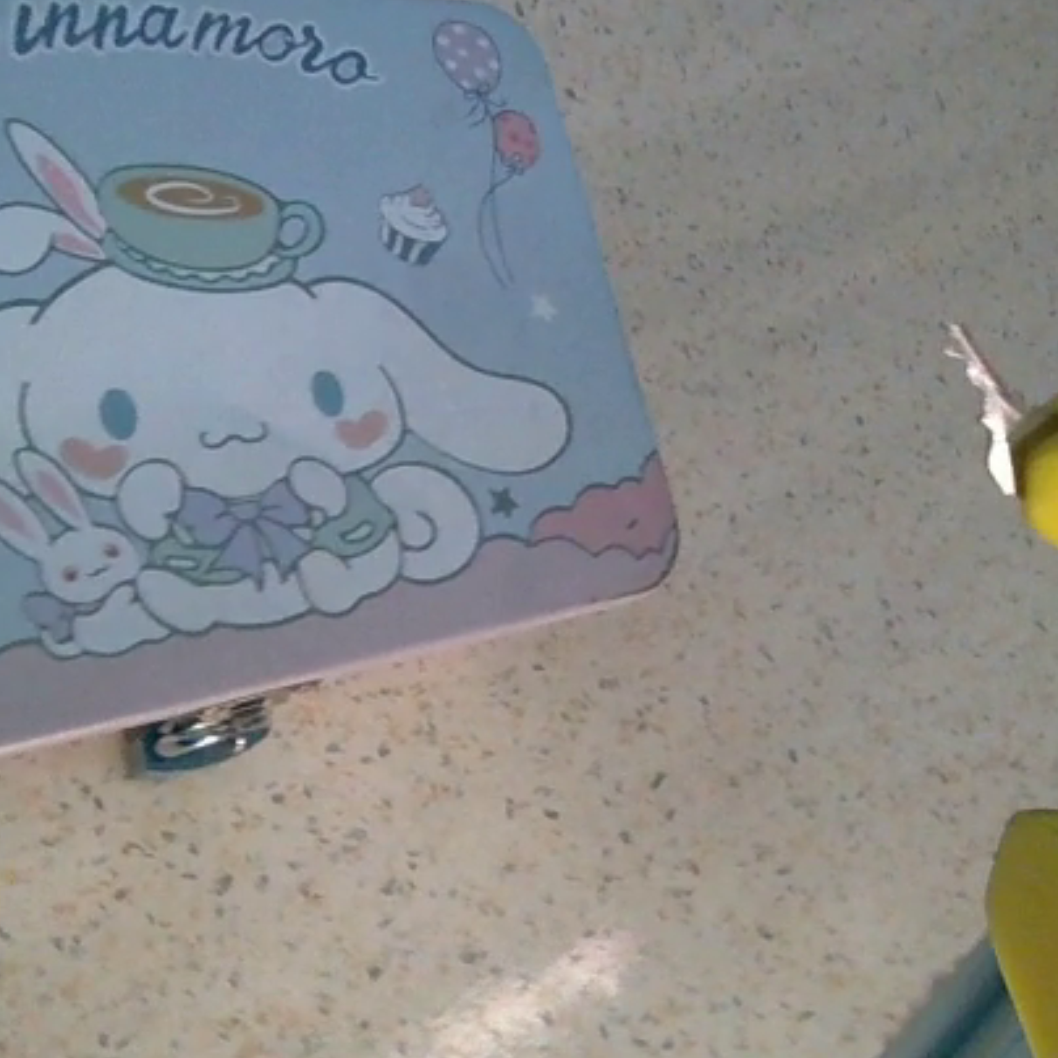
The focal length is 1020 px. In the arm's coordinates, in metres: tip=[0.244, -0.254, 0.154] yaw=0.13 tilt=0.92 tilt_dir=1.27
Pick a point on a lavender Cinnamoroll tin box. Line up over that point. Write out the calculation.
Lavender Cinnamoroll tin box: pixel (132, 305)
Going straight down, the gripper lands at: (166, 846)
Offset right in the picture ≈ -0.029 m
Offset up in the picture ≈ 0.082 m
Picture right, in the arm's axes = (cos(yaw), sin(yaw)) = (cos(0.13), sin(0.13)) = (0.992, 0.130)
Picture up, in the arm's axes = (-sin(yaw), cos(yaw)) = (-0.130, 0.992)
Move = offset right × picture right + offset up × picture up = -0.029 × (0.992, 0.130) + 0.082 × (-0.130, 0.992) = (-0.039, 0.078) m
Goal = tip + move = (0.244, -0.254) + (-0.039, 0.078) = (0.205, -0.176) m
Length of the move = √((-0.039)² + 0.078²) = 0.087 m
Lined up before moving (within 0.02 m)? 0.087 ≥ 0.02, so no
